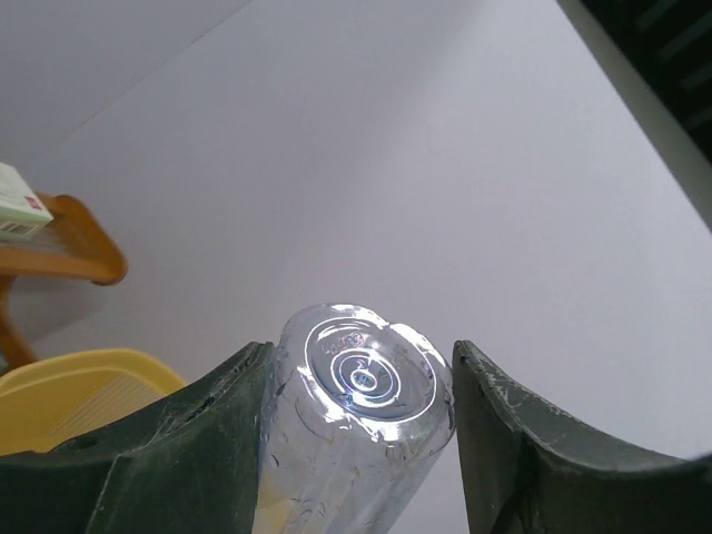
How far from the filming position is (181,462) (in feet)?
0.250

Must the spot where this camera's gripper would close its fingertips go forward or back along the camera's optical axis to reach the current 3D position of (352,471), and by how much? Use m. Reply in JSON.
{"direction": "back", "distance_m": 0.032}

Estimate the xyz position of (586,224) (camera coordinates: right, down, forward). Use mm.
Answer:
(299, -55, 600)

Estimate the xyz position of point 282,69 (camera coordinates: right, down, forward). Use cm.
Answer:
(-9.0, -24.3, 59.9)

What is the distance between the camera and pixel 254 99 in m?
0.597

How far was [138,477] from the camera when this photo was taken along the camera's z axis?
63 millimetres

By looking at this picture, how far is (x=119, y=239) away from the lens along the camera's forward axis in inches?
23.10

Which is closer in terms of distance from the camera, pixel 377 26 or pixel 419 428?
pixel 419 428

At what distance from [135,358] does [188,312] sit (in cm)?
16.9

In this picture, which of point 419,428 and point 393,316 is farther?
point 393,316

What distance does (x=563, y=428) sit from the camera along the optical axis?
7.8 cm

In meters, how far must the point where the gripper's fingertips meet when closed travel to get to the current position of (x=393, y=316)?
0.440

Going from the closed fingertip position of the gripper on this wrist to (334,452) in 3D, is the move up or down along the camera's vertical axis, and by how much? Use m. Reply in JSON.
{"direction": "down", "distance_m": 0.019}

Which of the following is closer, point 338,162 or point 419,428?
point 419,428

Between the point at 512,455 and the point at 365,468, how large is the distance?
50mm

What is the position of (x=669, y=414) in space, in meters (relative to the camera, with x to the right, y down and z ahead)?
(0.407, 0.192, 0.589)

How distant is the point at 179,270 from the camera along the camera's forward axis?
584 mm

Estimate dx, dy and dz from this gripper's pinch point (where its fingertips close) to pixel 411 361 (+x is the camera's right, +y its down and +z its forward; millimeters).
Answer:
(13, 2, -10)

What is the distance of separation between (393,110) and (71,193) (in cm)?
39.9

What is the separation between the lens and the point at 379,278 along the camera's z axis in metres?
0.587

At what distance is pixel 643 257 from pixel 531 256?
15.4 centimetres

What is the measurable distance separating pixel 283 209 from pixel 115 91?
0.799 feet

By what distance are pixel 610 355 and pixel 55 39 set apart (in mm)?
725

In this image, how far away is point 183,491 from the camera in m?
0.076

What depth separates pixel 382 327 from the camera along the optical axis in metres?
0.145
